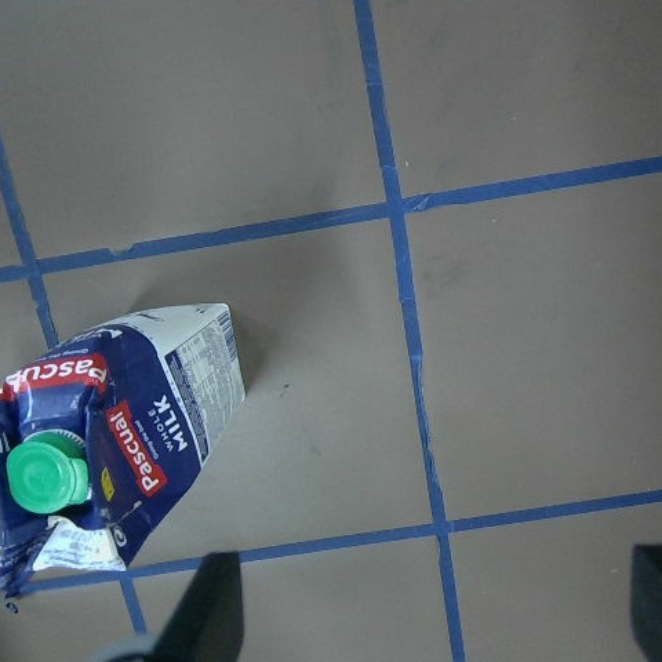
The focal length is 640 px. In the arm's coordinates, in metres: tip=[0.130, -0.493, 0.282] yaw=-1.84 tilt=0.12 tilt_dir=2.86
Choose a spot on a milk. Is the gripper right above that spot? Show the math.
Milk: pixel (135, 440)
Spot straight below the gripper: (404, 331)
Error right in the picture ≈ -0.126 m
Error up in the picture ≈ -0.016 m
Picture right, in the arm's axes = (cos(yaw), sin(yaw)) = (cos(-1.84), sin(-1.84)) = (-0.266, -0.964)
Picture up, in the arm's axes = (-sin(yaw), cos(yaw)) = (0.964, -0.266)
Move = error right * picture right + error up * picture up = -0.126 * (-0.266, -0.964) + (-0.016) * (0.964, -0.266) = (0.018, 0.126) m
Goal = tip + move = (0.130, -0.493) + (0.018, 0.126) = (0.148, -0.367) m
Distance to move = sqrt(0.018^2 + 0.126^2) = 0.127 m
Lined up (within 0.02 m)? 0.127 >= 0.02, so no
